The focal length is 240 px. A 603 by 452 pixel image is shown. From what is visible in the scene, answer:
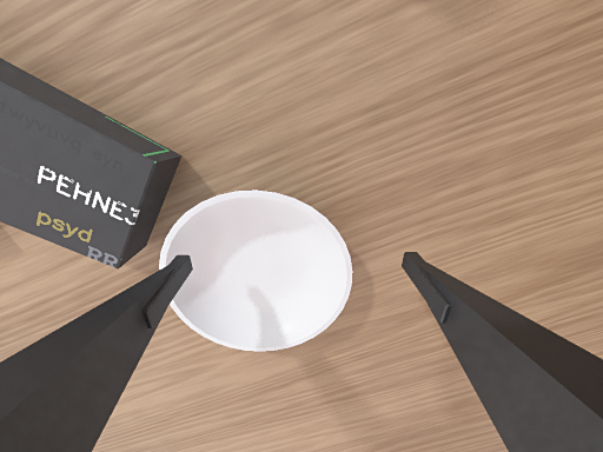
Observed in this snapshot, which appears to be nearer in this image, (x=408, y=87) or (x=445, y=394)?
(x=408, y=87)

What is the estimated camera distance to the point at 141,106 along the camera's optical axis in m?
0.11

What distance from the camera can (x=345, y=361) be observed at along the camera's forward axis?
0.614 feet

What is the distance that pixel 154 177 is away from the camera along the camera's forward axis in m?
0.10

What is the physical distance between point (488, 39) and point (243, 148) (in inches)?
4.92

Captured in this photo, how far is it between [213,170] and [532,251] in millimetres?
204

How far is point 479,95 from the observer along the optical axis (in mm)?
118

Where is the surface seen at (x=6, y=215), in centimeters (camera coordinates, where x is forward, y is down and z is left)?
(10.5, -0.4, 13.0)

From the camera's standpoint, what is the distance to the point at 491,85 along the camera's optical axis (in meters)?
0.12

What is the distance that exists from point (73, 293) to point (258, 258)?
0.12 m

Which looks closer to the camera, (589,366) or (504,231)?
(589,366)

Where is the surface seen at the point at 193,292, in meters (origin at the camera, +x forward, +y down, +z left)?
(0.141, 0.039, 0.064)

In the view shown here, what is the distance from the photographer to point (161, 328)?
16.7cm

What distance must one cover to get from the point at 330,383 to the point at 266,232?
0.477ft

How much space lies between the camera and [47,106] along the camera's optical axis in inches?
3.55

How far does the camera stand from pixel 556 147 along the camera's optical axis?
0.424 feet

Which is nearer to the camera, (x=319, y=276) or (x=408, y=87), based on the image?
(x=408, y=87)
